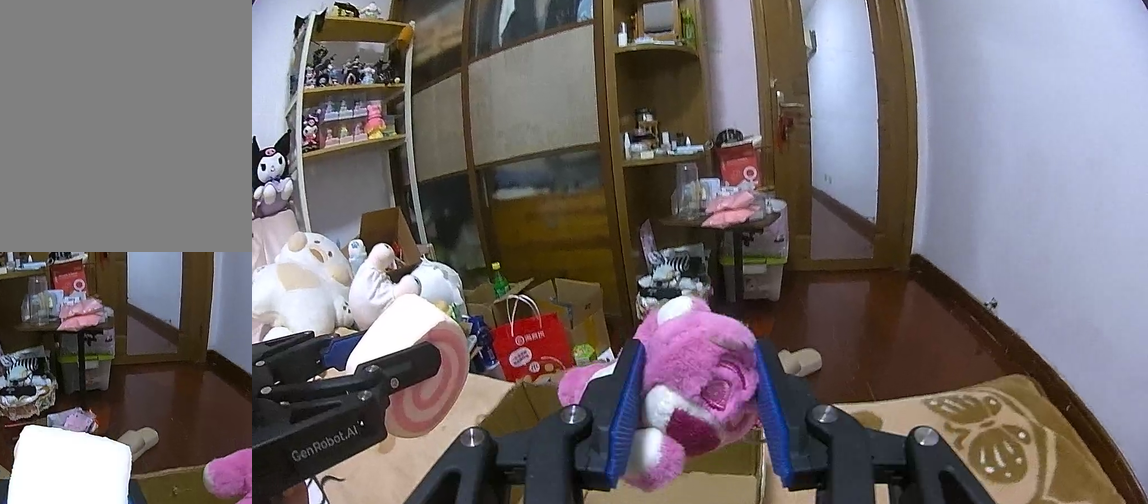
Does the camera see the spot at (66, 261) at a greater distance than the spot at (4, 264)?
yes

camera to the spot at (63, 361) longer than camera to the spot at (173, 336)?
no

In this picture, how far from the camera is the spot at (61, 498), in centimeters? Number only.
9

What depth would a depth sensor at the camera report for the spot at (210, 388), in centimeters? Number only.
187

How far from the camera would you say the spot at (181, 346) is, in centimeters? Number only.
214

